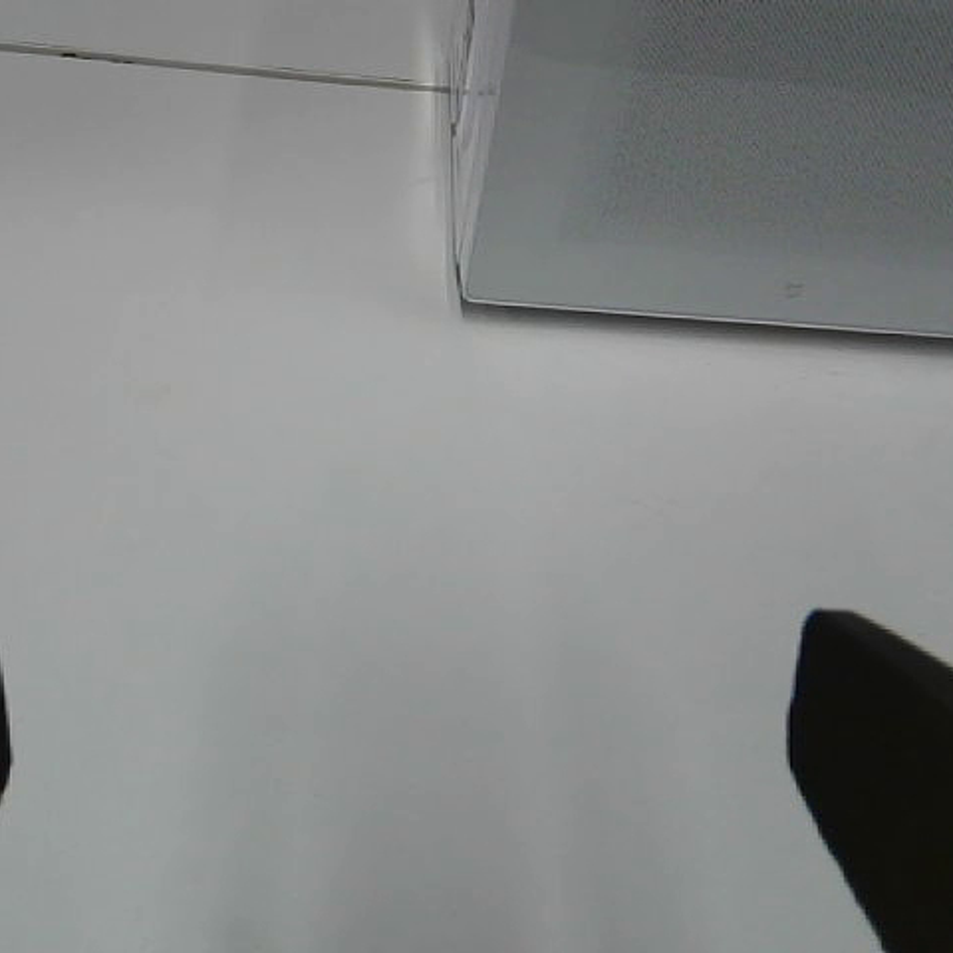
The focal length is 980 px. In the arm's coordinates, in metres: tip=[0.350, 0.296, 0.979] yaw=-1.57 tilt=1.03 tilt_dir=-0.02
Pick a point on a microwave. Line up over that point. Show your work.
Microwave: at (765, 159)
Where the gripper would land: below the image
Gap right in the image ≈ 0.179 m
Gap up in the image ≈ 0.338 m
Image right, in the arm's axes = (cos(yaw), sin(yaw)) = (cos(-1.57), sin(-1.57)) = (0.001, -1.000)
Image up, in the arm's axes = (-sin(yaw), cos(yaw)) = (1.000, 0.001)
Move = gap right × image right + gap up × image up = 0.179 × (0.001, -1.000) + 0.338 × (1.000, 0.001) = (0.338, -0.179) m
Goal = tip + move = (0.350, 0.296) + (0.338, -0.179) = (0.688, 0.117) m
Distance to move = √(0.338² + (-0.179)²) = 0.382 m
Lined up before the move (within 0.02 m)? 0.382 ≥ 0.02, so no
